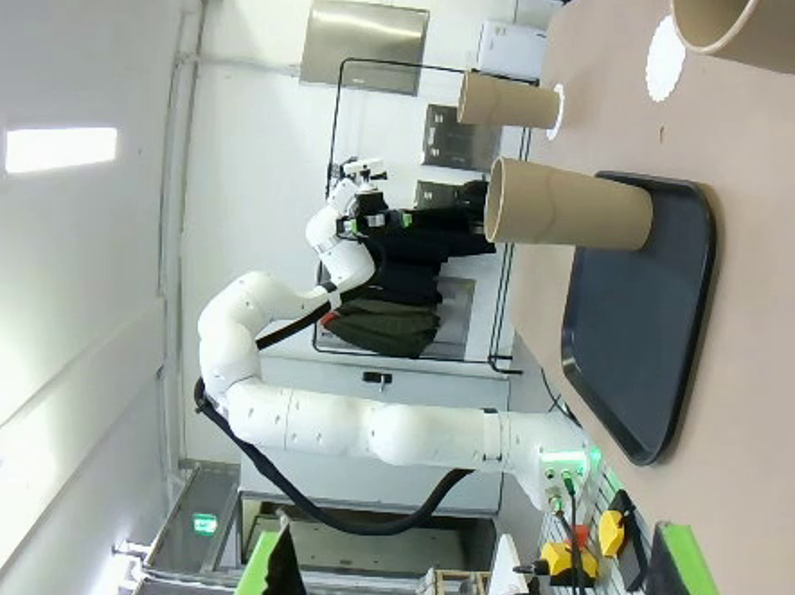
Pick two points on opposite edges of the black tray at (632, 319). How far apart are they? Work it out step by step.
Real size ≈ 26.6 cm
Edges: (612, 436), (659, 179)
Apparent size = √((659 − 612)² + (436 − 179)²) = 261 px
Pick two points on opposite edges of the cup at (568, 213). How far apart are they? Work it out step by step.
Real size ≈ 6.9 cm
Edges: (567, 242), (571, 172)
Apparent size = √((571 − 567)² + (242 − 172)²) = 70 px
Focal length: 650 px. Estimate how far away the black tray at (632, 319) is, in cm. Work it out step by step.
Distance from the camera = focal length × real size ÷ apparent size = 650 × 26.6 ÷ 261 = 66.2 cm
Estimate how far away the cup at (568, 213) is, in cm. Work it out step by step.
Distance from the camera = focal length × real size ÷ apparent size = 650 × 6.9 ÷ 70 = 64.1 cm
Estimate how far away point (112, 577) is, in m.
3.357
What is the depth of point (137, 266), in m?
3.480
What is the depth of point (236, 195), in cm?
412.8
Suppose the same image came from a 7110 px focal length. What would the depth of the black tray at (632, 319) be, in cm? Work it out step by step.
Distance from the camera = focal length × real size ÷ apparent size = 7110 × 26.6 ÷ 261 = 724.6 cm
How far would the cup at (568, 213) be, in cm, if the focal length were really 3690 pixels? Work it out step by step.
Distance from the camera = focal length × real size ÷ apparent size = 3690 × 6.9 ÷ 70 = 363.7 cm
